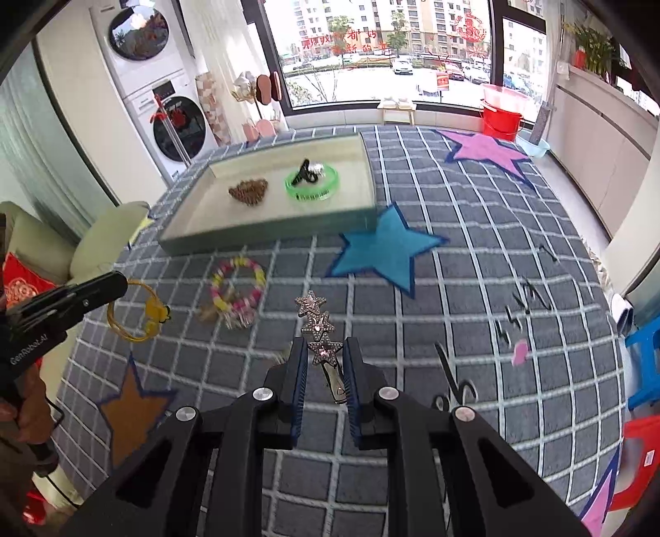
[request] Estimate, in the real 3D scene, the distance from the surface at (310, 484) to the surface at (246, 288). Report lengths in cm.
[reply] 19.7
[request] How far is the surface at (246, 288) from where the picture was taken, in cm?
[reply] 25.9
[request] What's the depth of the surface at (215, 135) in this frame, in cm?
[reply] 163.8
